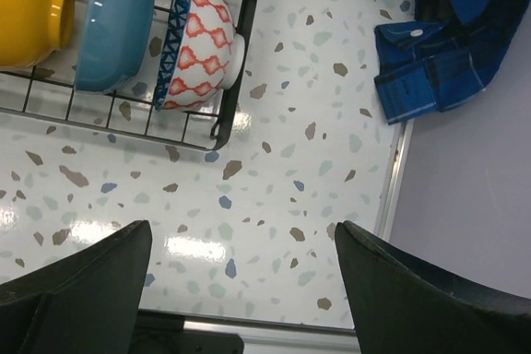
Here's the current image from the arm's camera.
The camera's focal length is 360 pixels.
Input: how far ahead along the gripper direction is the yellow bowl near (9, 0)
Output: 16.4 centimeters.
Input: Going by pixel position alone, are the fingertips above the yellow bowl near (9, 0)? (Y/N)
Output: N.
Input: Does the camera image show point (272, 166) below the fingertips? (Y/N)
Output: N.
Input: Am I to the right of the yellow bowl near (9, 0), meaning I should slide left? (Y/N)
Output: Y.
